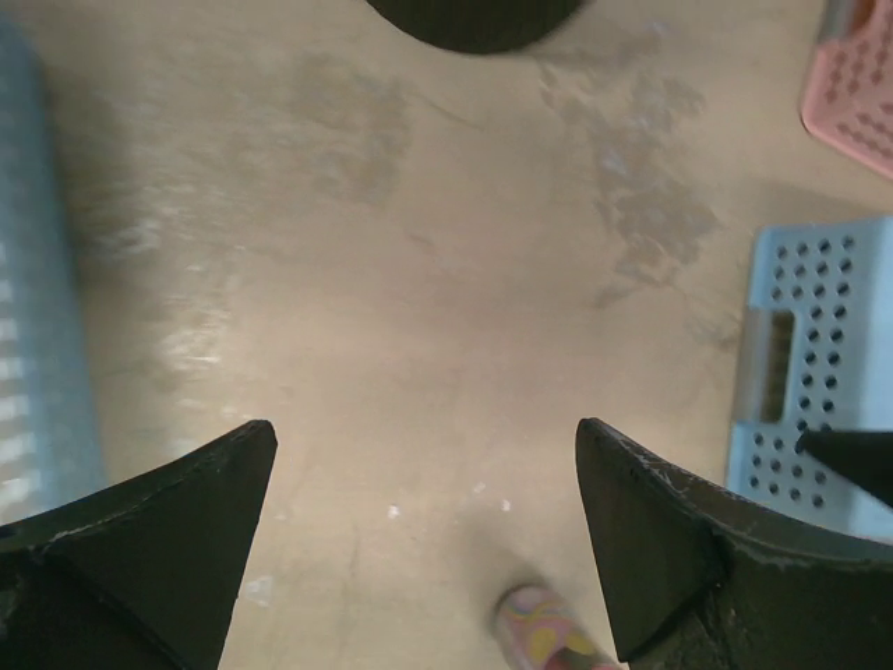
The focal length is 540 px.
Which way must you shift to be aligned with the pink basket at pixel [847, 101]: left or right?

Right

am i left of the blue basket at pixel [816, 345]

Yes

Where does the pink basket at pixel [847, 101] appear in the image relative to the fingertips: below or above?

Above

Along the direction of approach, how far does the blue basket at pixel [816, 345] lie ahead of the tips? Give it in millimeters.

Approx. 149 mm

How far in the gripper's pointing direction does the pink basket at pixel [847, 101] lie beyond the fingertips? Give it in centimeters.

Approx. 29.5 cm

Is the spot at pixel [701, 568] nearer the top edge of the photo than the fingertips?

No

